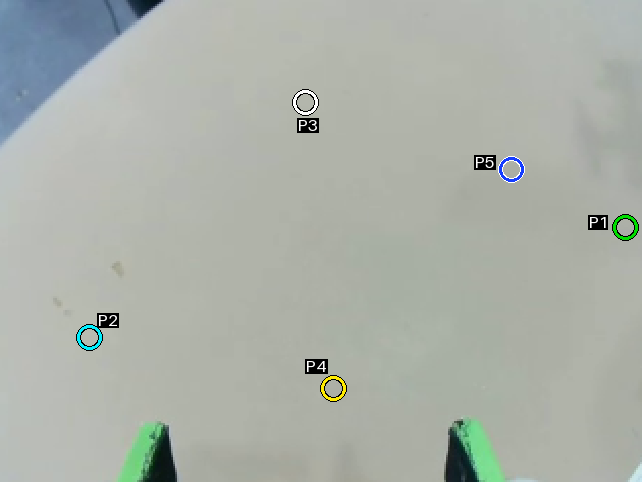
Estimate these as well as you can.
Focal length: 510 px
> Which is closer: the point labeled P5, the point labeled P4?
The point labeled P4.
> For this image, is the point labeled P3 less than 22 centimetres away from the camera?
no
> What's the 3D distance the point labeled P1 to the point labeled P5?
Looks like 11.5 centimetres.
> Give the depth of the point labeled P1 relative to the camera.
Close to 38.6 centimetres.
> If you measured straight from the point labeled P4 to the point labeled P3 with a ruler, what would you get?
Roughly 22.9 centimetres in a straight line.
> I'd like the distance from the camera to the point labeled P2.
I'd say 36.1 centimetres.
